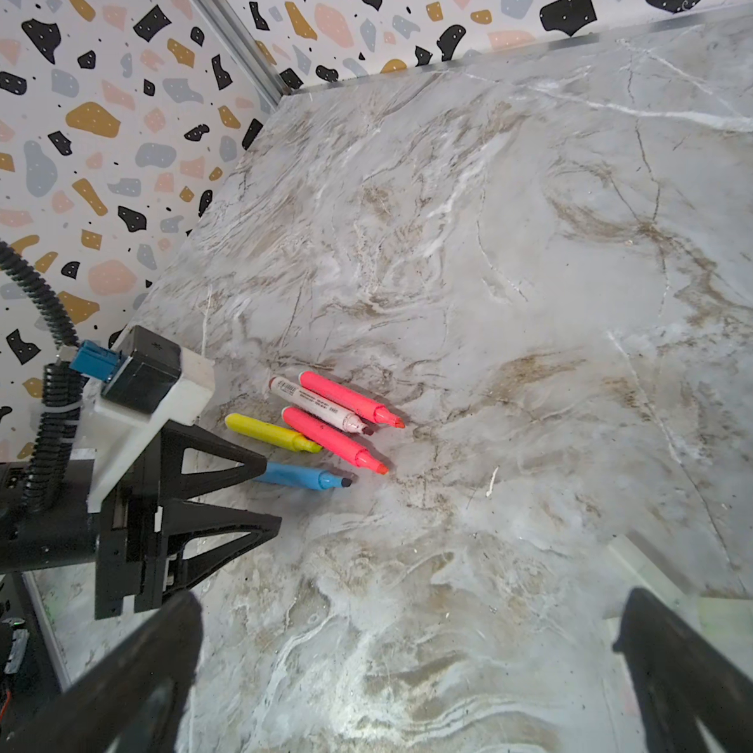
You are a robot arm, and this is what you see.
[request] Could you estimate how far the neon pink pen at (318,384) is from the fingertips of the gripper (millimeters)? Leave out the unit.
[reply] 286
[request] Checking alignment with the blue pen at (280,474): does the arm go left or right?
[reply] left
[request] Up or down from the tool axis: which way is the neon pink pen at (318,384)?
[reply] down
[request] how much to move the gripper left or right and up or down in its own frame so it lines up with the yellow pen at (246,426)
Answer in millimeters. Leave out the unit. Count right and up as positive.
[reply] -147, -132
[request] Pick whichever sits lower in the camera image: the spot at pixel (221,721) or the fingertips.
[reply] the spot at pixel (221,721)
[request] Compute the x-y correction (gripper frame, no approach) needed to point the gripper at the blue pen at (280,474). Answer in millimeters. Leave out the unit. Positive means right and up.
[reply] -102, -136
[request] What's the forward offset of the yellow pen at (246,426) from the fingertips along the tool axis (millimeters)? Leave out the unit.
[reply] 265
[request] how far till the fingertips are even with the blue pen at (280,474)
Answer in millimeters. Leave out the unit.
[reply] 208
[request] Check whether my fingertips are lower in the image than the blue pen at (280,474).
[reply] yes
